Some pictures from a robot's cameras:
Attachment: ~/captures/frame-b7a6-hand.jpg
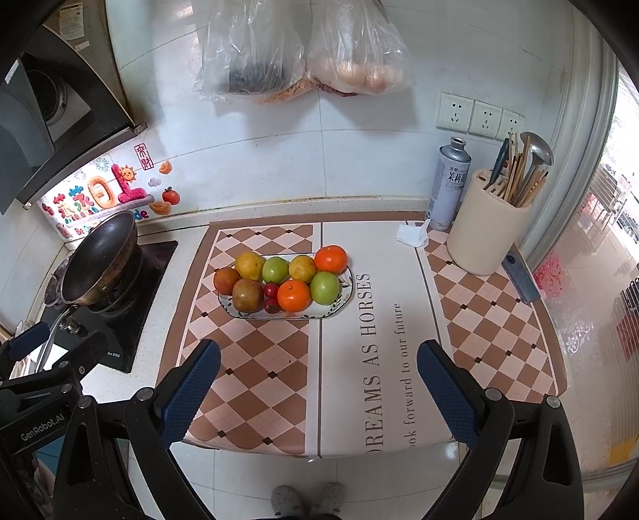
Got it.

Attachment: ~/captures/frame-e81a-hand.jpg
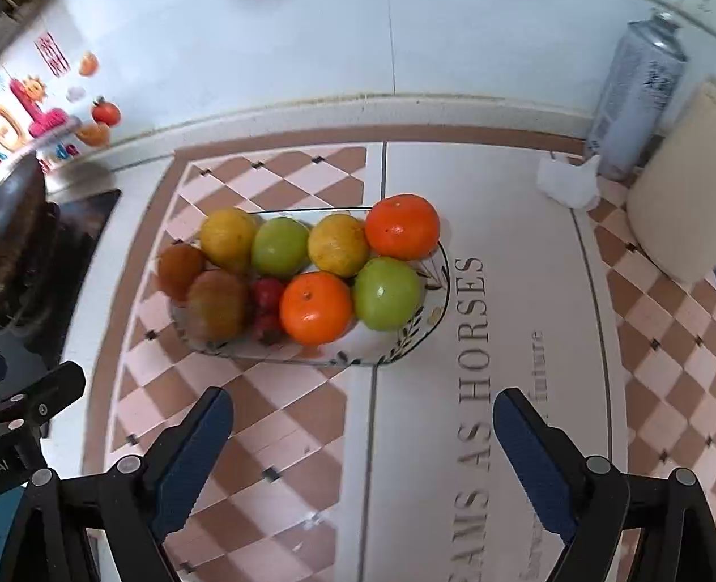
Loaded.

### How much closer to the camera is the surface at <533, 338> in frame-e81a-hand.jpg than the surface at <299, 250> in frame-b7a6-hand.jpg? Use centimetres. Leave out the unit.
28.8

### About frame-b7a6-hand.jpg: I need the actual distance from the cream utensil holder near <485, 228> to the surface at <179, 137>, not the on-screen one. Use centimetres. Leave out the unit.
71.7

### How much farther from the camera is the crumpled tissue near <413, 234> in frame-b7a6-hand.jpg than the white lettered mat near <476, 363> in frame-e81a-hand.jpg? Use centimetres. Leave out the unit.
27.8

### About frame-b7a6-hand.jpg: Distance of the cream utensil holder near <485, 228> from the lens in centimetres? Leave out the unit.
40.6

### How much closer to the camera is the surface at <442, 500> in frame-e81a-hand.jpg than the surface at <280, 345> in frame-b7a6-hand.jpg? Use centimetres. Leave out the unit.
19.4

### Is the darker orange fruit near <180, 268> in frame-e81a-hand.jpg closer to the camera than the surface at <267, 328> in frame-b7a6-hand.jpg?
yes

